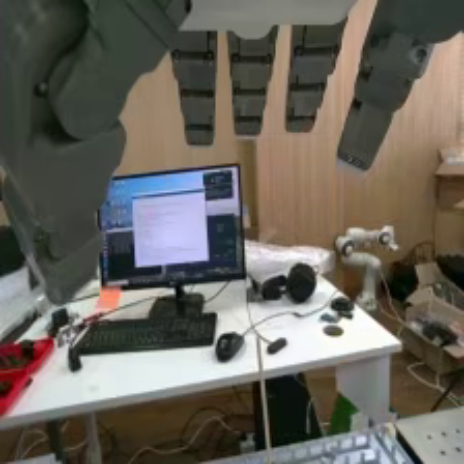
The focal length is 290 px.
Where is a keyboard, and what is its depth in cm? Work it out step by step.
Location: (127, 336)
Edges: (80, 339), (215, 329)
Size in pixels = √((215 - 80)² + (339 - 329)²) = 135 px
Physical size ≈ 43.9 cm
Distance from the camera = focal length × physical size / size in pixels = 290 × 43.9 / 135 = 94.3 cm
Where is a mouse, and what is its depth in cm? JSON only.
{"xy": [228, 344], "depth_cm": 79.6}
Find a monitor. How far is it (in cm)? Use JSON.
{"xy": [177, 228], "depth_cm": 105.9}
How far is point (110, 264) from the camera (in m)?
1.061
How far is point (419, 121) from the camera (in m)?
2.859
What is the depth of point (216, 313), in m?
1.007
